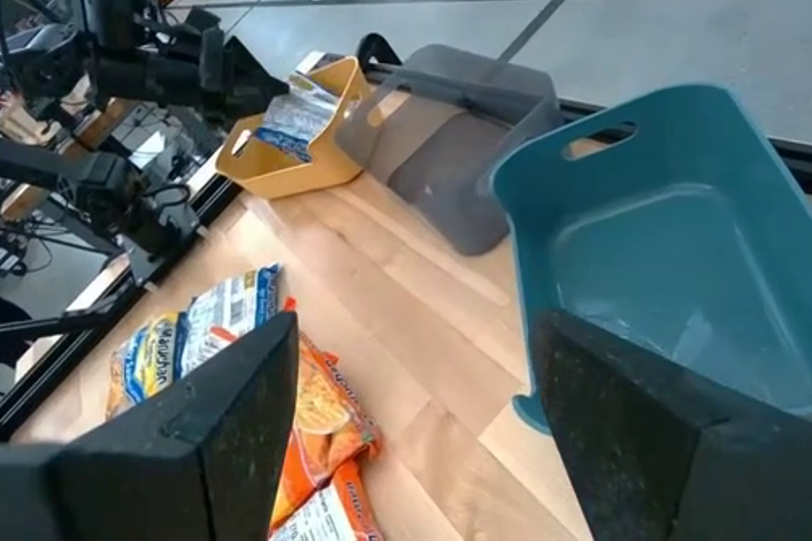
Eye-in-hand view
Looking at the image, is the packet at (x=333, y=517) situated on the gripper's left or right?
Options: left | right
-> left
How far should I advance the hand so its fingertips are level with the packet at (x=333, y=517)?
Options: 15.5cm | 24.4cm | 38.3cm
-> 15.5cm
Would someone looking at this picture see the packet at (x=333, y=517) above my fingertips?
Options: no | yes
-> no
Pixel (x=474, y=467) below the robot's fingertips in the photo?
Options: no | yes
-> yes
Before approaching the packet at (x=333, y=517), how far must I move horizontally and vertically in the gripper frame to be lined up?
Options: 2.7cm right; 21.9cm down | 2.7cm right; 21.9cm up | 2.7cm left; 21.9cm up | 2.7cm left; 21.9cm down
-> 2.7cm left; 21.9cm down
